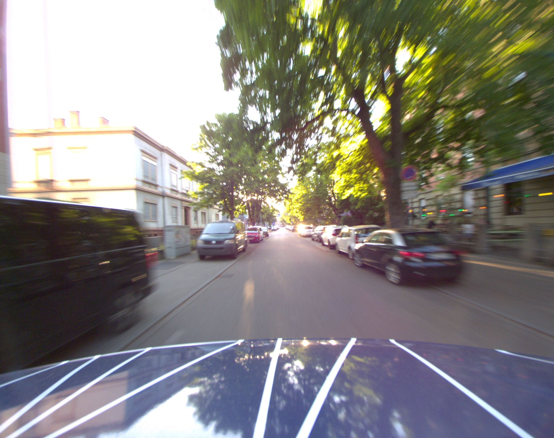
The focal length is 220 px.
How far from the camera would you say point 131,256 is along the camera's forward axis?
3664 mm

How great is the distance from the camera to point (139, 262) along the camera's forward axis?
3793 mm

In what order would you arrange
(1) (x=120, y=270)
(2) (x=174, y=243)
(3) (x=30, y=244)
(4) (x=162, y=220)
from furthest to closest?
(4) (x=162, y=220)
(2) (x=174, y=243)
(1) (x=120, y=270)
(3) (x=30, y=244)

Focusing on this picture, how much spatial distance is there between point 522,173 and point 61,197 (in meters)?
31.3

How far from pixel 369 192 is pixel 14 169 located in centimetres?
1991

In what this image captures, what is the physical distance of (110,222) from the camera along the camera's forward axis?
347 cm

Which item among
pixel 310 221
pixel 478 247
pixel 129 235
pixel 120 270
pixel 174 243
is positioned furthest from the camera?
pixel 310 221

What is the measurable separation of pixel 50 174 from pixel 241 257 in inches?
735

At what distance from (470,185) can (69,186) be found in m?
29.9

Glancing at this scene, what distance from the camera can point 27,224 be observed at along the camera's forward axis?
7.55ft

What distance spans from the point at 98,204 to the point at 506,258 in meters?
25.6

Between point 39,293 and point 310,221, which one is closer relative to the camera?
point 39,293

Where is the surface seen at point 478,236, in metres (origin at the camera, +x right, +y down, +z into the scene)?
(8.11, 0.74, 8.64)

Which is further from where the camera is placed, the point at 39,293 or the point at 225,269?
the point at 225,269

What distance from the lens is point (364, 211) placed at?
21.5 metres

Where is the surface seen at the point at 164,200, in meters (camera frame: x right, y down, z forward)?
(-11.39, -1.83, 22.44)

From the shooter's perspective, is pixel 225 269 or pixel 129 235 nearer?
pixel 129 235

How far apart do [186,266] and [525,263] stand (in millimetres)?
12440

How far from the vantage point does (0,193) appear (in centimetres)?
949

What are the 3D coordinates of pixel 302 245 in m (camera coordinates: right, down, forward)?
(2.14, 2.22, 18.16)

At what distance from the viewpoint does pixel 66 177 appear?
18336 mm

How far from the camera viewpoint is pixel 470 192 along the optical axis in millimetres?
14945

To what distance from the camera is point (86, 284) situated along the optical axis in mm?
2716
